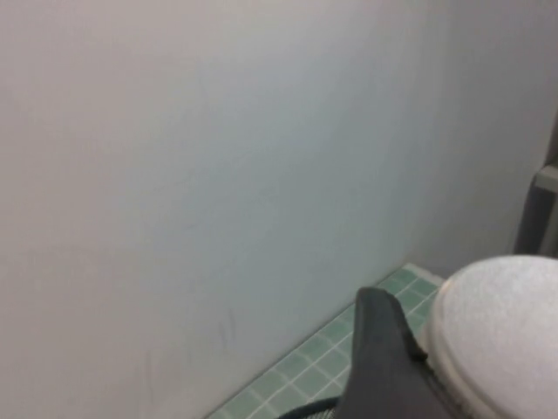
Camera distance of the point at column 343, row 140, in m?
0.657 meters.

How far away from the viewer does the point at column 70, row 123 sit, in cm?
41.6 centimeters.

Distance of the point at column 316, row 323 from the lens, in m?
0.793 meters.

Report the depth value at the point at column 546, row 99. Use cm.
100.2 centimeters.

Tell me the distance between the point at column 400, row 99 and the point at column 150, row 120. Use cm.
37.2 centimeters.

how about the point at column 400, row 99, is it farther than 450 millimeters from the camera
Yes.

